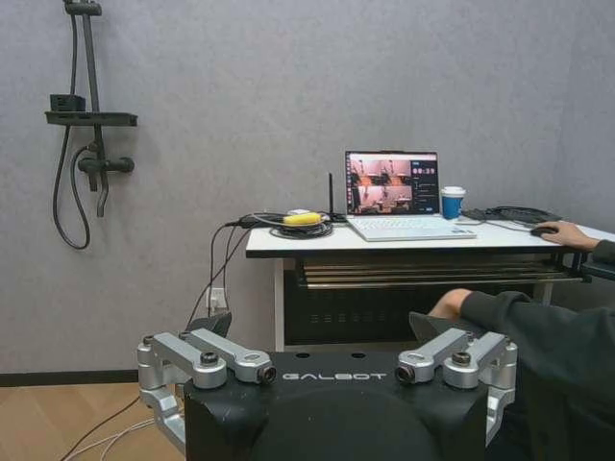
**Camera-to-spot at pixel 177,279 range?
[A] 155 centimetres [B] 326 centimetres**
[A] 155 centimetres

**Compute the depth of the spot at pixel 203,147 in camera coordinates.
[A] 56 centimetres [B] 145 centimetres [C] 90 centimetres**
[B] 145 centimetres

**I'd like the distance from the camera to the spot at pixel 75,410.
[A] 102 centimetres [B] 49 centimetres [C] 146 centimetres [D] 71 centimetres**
[C] 146 centimetres

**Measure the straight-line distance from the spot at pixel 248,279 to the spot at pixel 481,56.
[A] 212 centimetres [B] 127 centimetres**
[B] 127 centimetres

